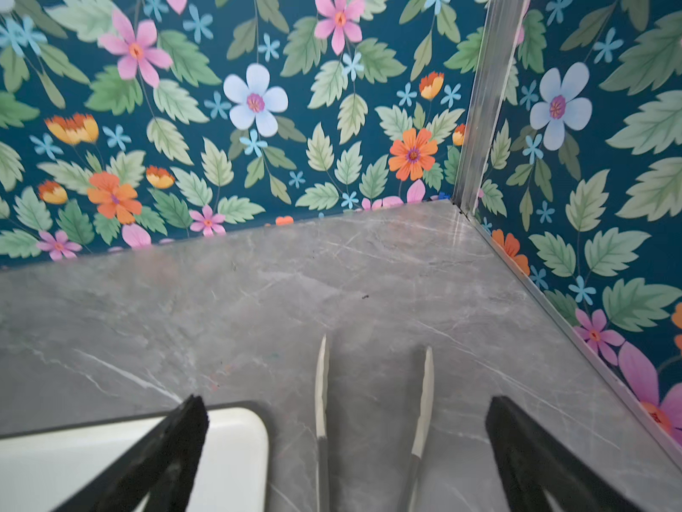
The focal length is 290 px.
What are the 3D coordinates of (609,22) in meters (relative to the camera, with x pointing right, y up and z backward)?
(0.262, 0.215, -0.269)

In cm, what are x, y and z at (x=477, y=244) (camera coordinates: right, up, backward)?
(20.2, 1.7, -42.1)

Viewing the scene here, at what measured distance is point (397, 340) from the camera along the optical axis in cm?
31.9

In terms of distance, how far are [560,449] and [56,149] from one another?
600 millimetres

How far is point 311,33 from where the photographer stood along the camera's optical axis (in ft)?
1.217

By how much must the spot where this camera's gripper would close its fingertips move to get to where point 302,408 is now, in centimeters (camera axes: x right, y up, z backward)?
(-3.6, -8.7, -18.0)

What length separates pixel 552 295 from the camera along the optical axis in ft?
1.297

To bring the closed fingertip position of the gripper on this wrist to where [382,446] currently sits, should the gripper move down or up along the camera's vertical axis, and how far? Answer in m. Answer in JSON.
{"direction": "down", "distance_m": 0.104}

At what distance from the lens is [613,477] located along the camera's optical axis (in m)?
0.220

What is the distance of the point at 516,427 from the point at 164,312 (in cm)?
40.7

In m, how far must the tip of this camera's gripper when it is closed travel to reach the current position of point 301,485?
0.187

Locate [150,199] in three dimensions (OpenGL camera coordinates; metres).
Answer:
(-0.310, 0.087, -0.470)

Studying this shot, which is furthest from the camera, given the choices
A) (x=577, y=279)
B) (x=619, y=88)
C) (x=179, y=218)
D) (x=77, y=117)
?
(x=179, y=218)

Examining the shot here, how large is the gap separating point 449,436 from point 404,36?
1.477 feet

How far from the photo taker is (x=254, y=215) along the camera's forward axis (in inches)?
20.27

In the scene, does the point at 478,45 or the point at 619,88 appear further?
the point at 478,45

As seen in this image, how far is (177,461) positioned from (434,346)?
27.5 centimetres

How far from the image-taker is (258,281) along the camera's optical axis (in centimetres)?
40.2

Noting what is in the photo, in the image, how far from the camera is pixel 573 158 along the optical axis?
330 mm

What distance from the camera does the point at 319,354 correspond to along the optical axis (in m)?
0.310

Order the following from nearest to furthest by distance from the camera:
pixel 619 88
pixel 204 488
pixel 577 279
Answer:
pixel 204 488 → pixel 619 88 → pixel 577 279

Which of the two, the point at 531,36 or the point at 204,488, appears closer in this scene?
the point at 204,488

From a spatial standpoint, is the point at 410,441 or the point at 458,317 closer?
the point at 410,441

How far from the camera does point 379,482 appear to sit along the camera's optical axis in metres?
0.231

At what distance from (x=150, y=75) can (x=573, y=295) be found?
0.611 meters

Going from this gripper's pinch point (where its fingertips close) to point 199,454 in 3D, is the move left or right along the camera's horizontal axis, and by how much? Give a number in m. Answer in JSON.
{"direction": "left", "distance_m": 0.046}

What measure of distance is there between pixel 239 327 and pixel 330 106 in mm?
321
